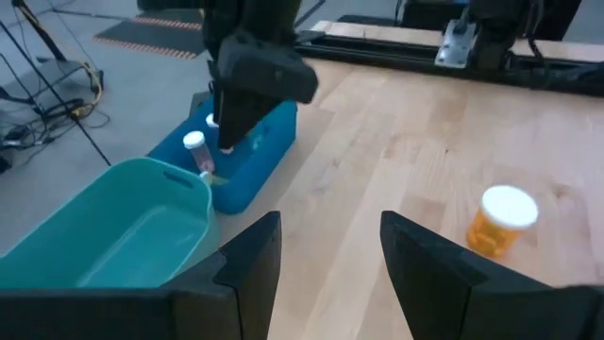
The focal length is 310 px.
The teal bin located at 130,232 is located 35 centimeters from the end effector's fingertips.
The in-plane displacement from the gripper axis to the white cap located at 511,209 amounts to 17 centimeters to the right and 7 centimeters down.
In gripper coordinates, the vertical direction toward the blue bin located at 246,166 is down.
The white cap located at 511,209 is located 24 centimeters from the end effector's fingertips.
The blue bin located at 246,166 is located 25 centimeters from the end effector's fingertips.
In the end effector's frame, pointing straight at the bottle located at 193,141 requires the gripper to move down.
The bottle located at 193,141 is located 32 centimeters from the end effector's fingertips.
